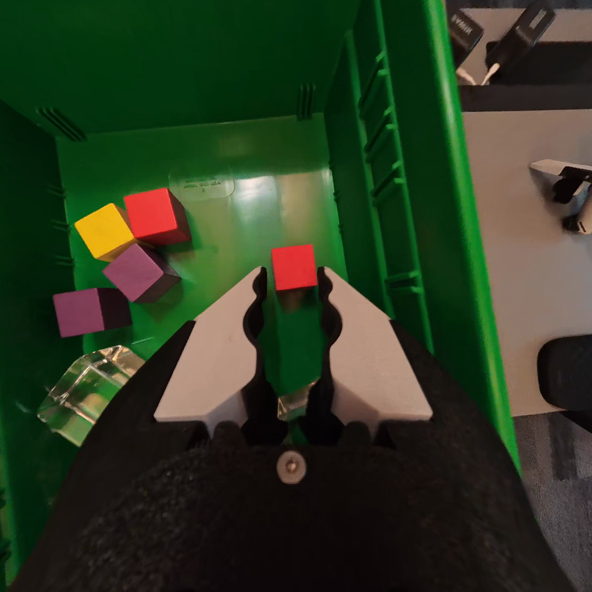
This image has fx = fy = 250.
Looking at this photo, what's the depth of the small red cube at (293, 265), in centimeters? Digits only.
14.9

When you look at this photo, can you tell me which of the two, the yellow cube at (104, 230) or the green bin at (416, 192), is positioned farther away from the camera that took it?
yellow cube

Nearer to camera: the point at (454, 519), or the point at (63, 200)?
point at (454, 519)

What's the range from the camera to the point at (442, 314), in centimeters? Digits only.
9.5

Find the depth of the point at (467, 363). I need it in centimeters. Digits only.
8.7

In this picture, how far from the camera is the point at (247, 415), in centimeters? Digits only.
7.4

